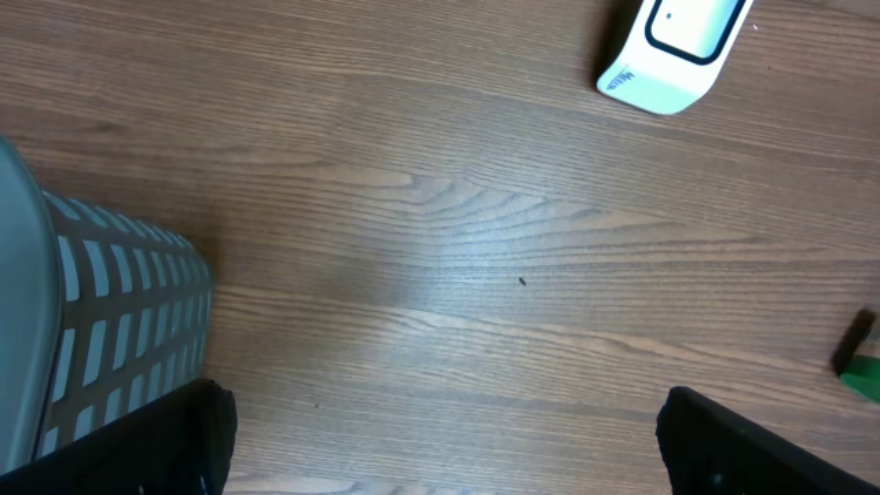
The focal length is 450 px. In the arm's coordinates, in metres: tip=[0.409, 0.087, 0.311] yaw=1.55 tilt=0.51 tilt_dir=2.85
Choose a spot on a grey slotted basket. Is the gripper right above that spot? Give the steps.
Grey slotted basket: at (135, 274)
Where the gripper would land: (389, 296)
Gap right in the image ≈ -0.133 m
Gap up in the image ≈ 0.023 m
Image right, in the arm's axes = (cos(yaw), sin(yaw)) = (cos(1.55), sin(1.55)) = (0.021, 1.000)
Image up, in the arm's axes = (-sin(yaw), cos(yaw)) = (-1.000, 0.021)
Move = gap right * image right + gap up * image up = -0.133 * (0.021, 1.000) + 0.023 * (-1.000, 0.021) = (-0.026, -0.133) m
Target = tip + move = (0.409, 0.087) + (-0.026, -0.133) = (0.383, -0.046) m
Distance to move = sqrt((-0.026)^2 + (-0.133)^2) = 0.136 m
Lined up (within 0.02 m)? 0.136 >= 0.02, so no
